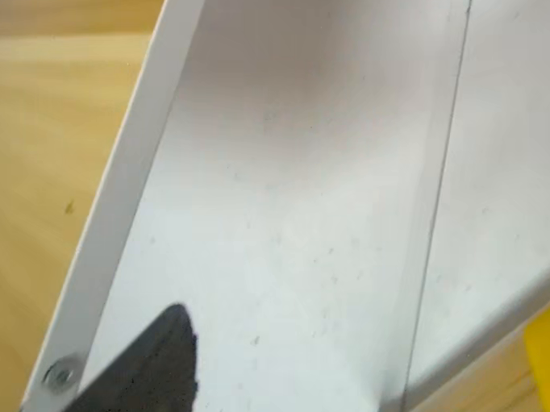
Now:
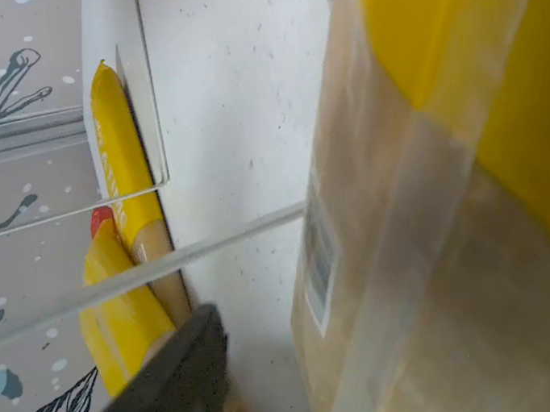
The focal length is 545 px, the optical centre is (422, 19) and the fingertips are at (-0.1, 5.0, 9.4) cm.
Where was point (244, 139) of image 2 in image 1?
[262, 316]
